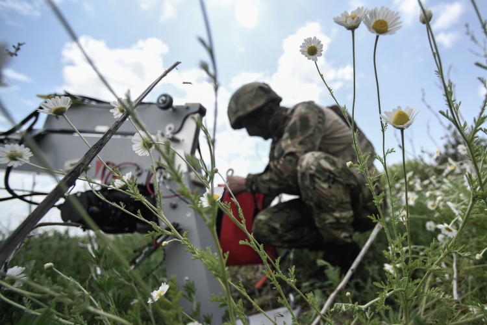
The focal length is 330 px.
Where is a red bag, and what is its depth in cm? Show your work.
Position in the image: (237, 234)
Opposite edges: (241, 264), (242, 192)
Apparent size = √((242 − 241)² + (264 − 192)²) = 72 px
Real size ≈ 32.3 cm
Distance from the camera = focal length × real size ÷ apparent size = 330 × 32.3 ÷ 72 = 148.0 cm
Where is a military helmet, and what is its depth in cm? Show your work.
Position in the image: (250, 101)
Opposite edges: (228, 116), (270, 88)
Apparent size = √((270 − 228)² + (116 − 88)²) = 50 px
Real size ≈ 28.1 cm
Distance from the camera = focal length × real size ÷ apparent size = 330 × 28.1 ÷ 50 = 185.5 cm
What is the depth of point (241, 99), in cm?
185.0
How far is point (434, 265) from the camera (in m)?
0.579
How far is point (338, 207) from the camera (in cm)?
141.2
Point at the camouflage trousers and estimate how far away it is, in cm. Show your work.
Position in the image: (313, 206)
Opposite edges: (267, 244), (352, 172)
Apparent size = √((352 − 267)² + (244 − 172)²) = 111 px
Real size ≈ 49.4 cm
Distance from the camera = focal length × real size ÷ apparent size = 330 × 49.4 ÷ 111 = 146.9 cm
